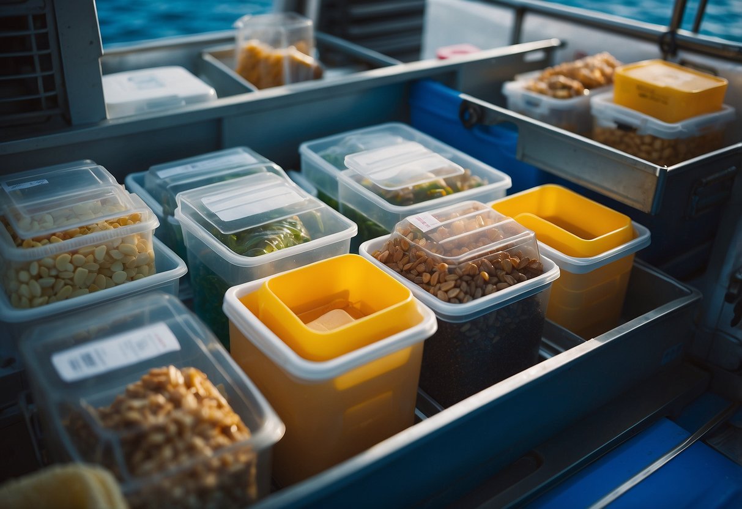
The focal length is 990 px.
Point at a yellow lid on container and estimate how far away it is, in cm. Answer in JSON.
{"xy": [334, 306], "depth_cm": 91.9}
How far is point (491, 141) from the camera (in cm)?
121.3
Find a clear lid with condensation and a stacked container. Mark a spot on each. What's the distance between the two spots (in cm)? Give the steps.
Clear lid with condensation: pixel (467, 234), depth ~ 94.6 cm
Stacked container: pixel (331, 356), depth ~ 82.3 cm
Difference across the image ~ 16.4 cm
Depth difference = 94.6 - 82.3 = 12.3 cm
Straight-line distance = sqrt(difference across the image**2 + depth difference**2) = sqrt(16.4**2 + 12.3**2) = 20.5 cm
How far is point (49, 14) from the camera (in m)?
0.975
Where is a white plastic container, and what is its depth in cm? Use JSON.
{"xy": [378, 137], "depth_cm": 117.4}
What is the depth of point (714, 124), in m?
1.158
